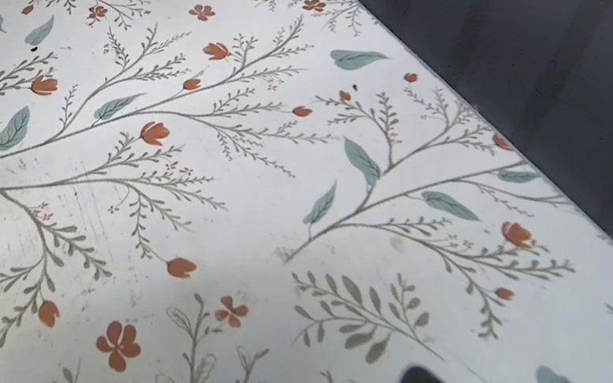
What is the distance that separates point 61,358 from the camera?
19.4 cm

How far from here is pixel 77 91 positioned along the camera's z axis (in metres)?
0.28

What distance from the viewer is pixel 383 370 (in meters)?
0.22

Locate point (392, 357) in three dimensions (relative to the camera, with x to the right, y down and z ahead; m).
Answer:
(0.027, 0.055, 0.228)

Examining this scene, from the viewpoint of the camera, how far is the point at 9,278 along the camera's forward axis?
206 millimetres

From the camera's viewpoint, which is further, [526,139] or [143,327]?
[526,139]

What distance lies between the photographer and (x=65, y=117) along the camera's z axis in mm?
263

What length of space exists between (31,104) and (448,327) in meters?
0.22

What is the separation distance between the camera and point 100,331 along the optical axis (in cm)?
20.4

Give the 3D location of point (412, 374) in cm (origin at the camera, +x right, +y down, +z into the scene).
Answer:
(1.6, 2.8, 10.8)

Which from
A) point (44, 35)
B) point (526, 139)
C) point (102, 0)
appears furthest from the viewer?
point (526, 139)

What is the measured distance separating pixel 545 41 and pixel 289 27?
13.3 centimetres

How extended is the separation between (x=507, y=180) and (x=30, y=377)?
0.747ft

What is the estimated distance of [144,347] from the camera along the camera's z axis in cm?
20.5

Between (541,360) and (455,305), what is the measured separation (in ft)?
0.10

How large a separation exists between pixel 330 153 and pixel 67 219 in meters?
0.13

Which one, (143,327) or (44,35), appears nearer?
(143,327)

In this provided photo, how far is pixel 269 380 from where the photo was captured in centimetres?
21.1

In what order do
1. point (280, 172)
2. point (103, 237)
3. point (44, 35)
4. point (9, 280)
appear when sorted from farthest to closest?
point (44, 35), point (280, 172), point (103, 237), point (9, 280)

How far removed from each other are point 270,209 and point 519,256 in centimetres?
10.1

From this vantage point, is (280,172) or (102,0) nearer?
(280,172)

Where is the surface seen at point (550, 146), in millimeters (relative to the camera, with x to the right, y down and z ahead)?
(125, -28, 351)

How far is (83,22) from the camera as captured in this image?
1.024 feet
